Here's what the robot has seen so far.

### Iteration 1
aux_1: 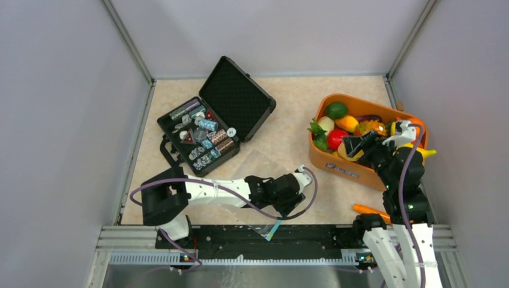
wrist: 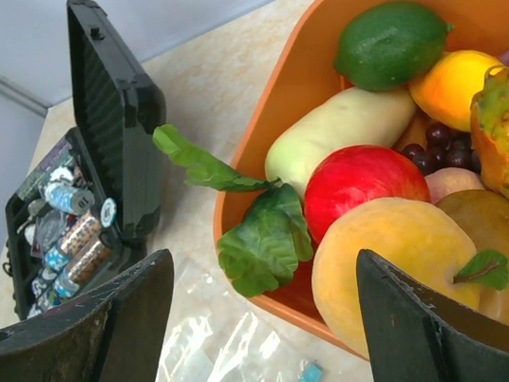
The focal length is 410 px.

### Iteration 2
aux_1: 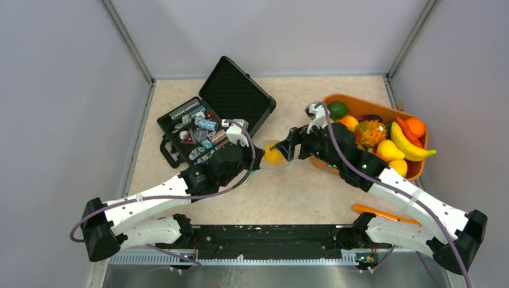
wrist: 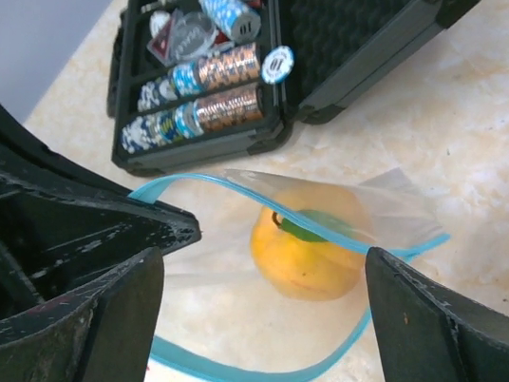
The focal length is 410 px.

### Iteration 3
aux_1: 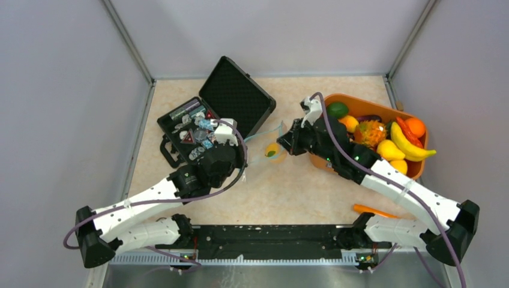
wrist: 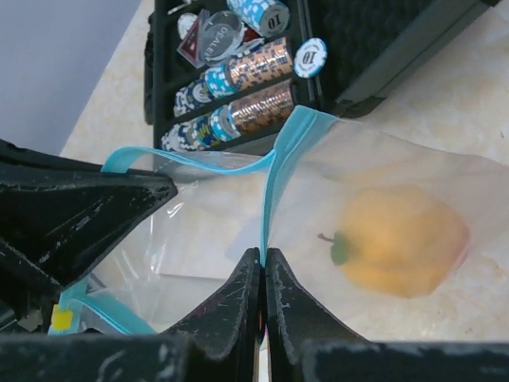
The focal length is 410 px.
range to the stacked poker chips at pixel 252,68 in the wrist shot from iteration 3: 16.9 inches
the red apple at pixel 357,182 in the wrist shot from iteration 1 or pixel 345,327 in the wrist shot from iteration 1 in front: pixel 345,327 in the wrist shot from iteration 1
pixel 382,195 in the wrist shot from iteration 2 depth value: 15.5 inches
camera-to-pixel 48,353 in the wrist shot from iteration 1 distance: 2.6 inches
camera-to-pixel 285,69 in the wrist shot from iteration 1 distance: 12.9 inches
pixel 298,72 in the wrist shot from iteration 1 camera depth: 13.2 inches
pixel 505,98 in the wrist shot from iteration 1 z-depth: 8.3 inches
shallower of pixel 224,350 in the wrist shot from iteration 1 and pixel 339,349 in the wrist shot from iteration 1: pixel 339,349 in the wrist shot from iteration 1
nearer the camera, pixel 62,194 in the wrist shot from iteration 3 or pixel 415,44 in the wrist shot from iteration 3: pixel 62,194 in the wrist shot from iteration 3
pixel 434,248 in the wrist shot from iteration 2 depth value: 14.1 inches
